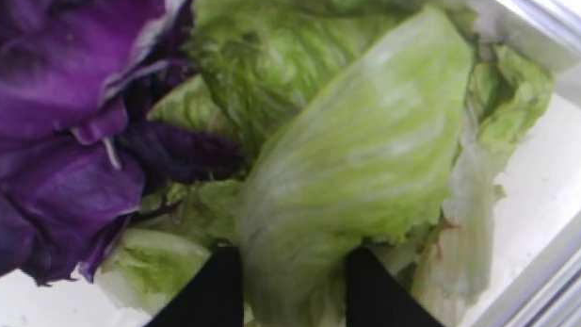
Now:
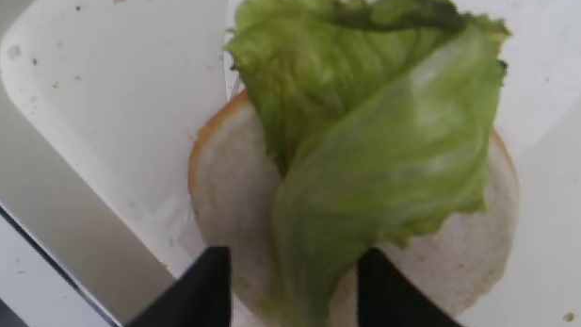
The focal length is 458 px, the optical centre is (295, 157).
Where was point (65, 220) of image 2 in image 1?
out of view
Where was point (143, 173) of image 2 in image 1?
out of view
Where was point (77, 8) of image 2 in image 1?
out of view
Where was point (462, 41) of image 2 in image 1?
moved
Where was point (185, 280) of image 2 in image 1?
on the gripper
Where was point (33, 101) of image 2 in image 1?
out of view
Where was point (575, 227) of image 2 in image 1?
out of view
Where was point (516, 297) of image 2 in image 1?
out of view
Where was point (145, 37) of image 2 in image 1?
out of view
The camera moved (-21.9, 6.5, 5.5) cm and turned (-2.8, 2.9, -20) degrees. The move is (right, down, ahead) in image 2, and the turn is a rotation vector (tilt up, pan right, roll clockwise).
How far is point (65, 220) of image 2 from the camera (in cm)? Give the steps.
In image 1: out of view, so can't triangulate
Depth by eye ~ 14.7 cm
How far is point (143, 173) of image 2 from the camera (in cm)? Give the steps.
In image 1: out of view, so can't triangulate
Depth by eye ~ 15.3 cm
